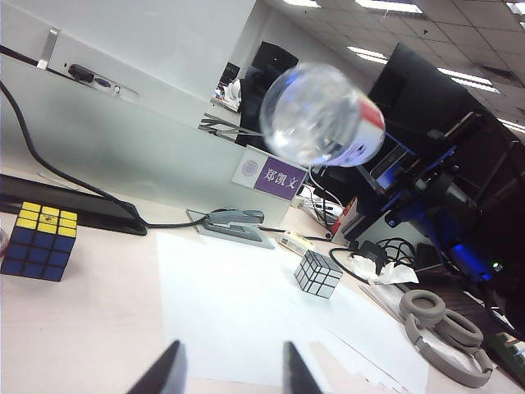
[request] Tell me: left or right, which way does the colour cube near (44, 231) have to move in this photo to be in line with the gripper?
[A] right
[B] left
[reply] [A]
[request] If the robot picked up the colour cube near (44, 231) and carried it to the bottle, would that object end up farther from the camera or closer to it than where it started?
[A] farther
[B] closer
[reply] [B]
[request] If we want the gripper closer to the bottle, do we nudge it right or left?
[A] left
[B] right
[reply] [B]
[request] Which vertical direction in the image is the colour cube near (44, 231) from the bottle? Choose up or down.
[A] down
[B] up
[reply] [A]
